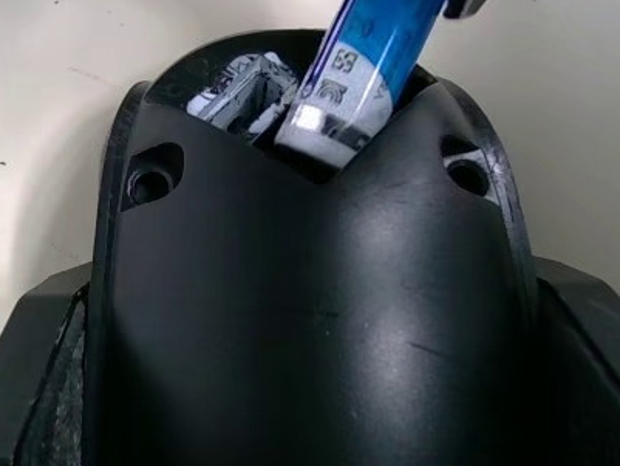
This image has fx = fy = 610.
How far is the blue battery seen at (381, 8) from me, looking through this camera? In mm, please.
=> approximately 86 millimeters
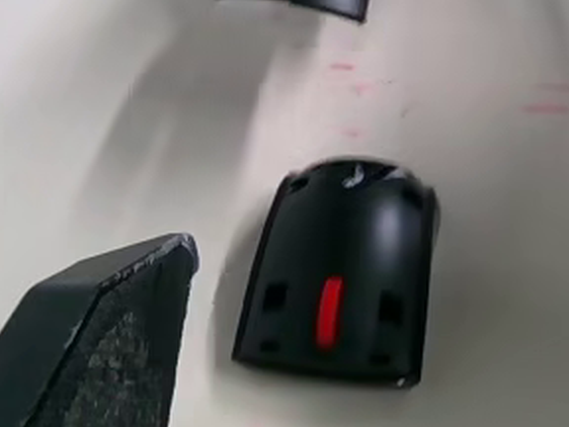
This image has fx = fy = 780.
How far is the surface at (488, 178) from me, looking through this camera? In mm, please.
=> approximately 307 millimeters
